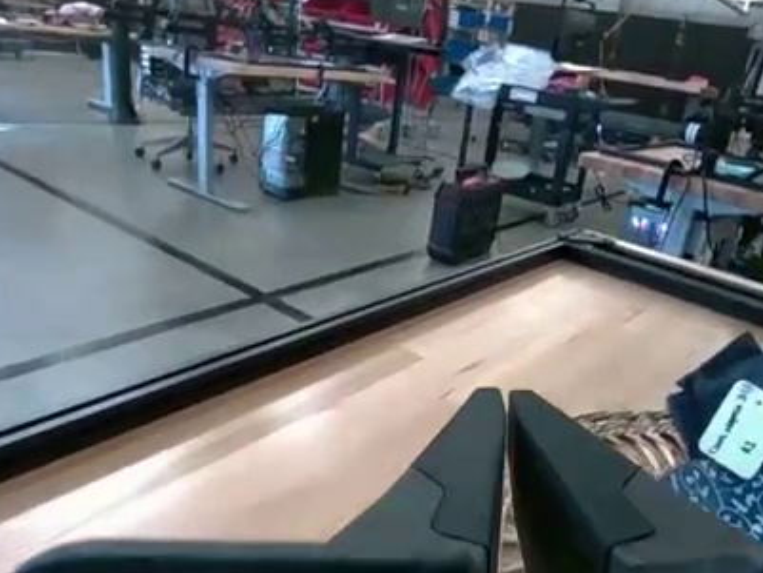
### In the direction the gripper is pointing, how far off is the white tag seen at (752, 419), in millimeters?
235 mm more.

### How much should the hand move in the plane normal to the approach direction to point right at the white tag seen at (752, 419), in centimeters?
Move the gripper 17.7 cm right and 13.6 cm down.

